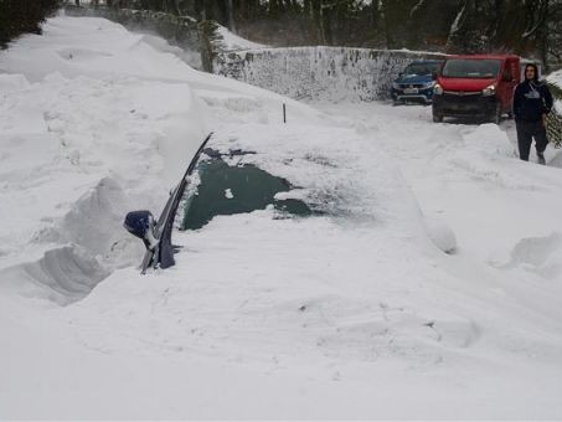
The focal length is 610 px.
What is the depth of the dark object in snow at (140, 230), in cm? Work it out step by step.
Endpoints: (148, 210), (148, 249)
Real span ≈ 25.7 cm
Span in pixels = 249 − 210 = 39 px
Depth = focal length × real span / span in pixels = 610 × 25.7 / 39 = 402.0 cm
